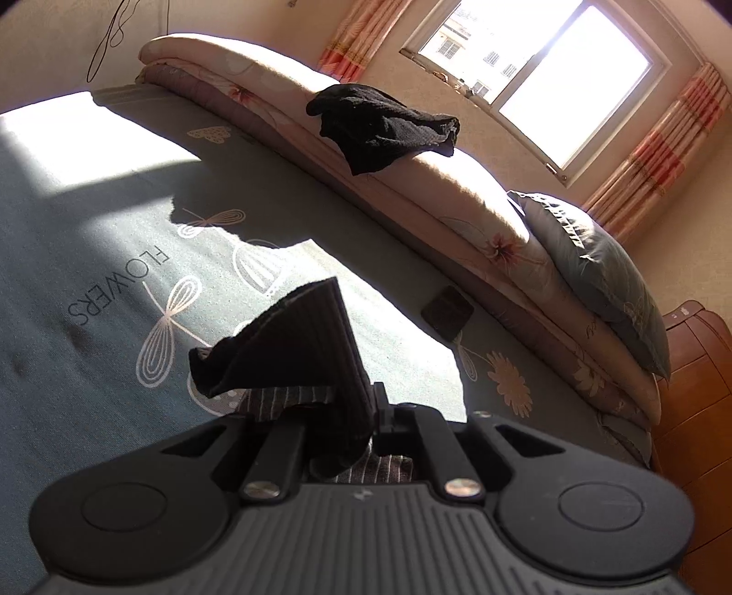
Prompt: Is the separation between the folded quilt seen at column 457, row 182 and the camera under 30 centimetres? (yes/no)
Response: No.

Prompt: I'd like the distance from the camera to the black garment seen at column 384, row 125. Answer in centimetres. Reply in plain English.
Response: 55.2 centimetres from the camera.

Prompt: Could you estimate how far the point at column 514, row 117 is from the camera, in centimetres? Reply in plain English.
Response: Looks like 186.5 centimetres.

